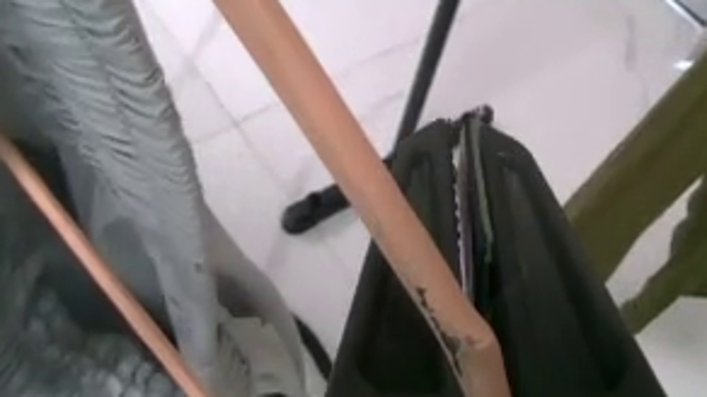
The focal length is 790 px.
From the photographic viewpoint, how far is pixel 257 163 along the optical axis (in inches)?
49.60

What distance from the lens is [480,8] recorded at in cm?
149.0

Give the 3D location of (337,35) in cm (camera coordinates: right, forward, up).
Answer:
(-2.8, 141.0, 29.5)

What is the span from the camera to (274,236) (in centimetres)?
120.1

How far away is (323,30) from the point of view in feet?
4.620

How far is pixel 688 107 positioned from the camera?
1.545 feet

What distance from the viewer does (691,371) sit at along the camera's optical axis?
3.881 ft

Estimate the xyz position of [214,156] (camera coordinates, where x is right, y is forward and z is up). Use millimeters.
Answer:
(-220, 1255, 68)

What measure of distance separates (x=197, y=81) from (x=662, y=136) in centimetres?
95.9

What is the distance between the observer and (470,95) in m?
1.391

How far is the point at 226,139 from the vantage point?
1273mm

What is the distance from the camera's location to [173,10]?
1384 mm

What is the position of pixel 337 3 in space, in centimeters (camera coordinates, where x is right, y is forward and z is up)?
(-2.9, 144.4, 36.1)
